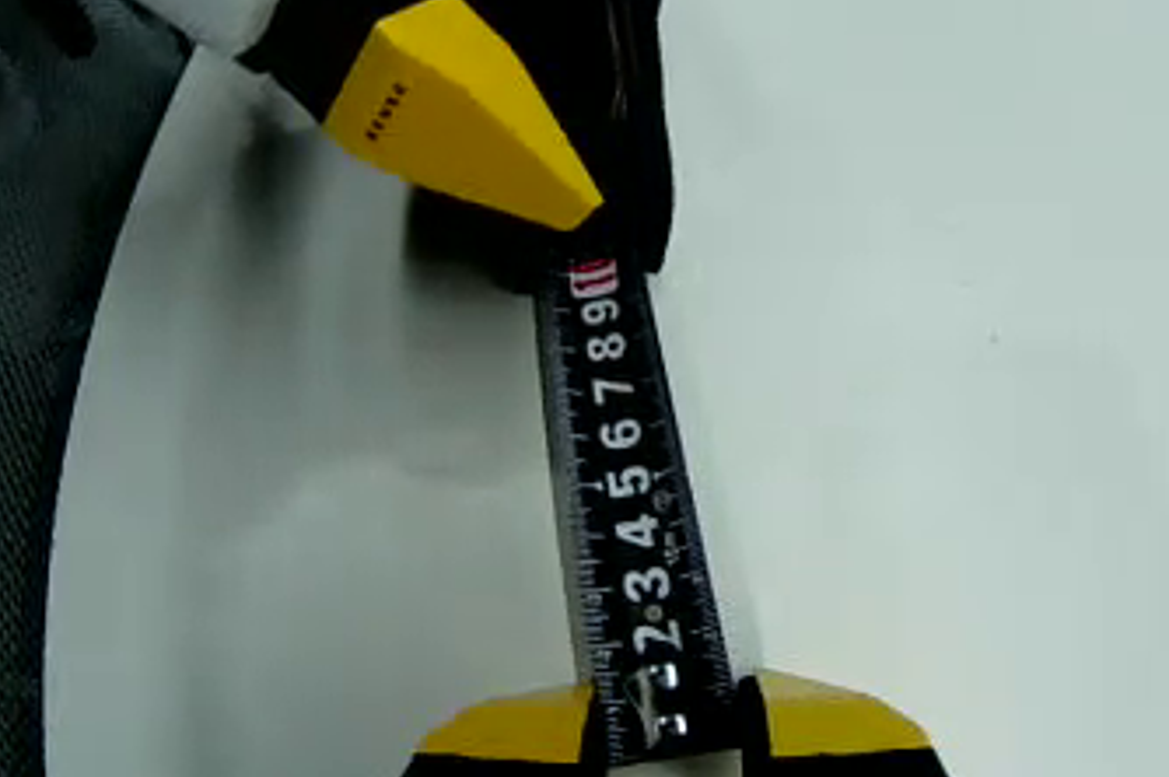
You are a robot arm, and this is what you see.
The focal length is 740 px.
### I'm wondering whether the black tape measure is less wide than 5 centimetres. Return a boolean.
true

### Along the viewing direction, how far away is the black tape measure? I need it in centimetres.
11.9 centimetres

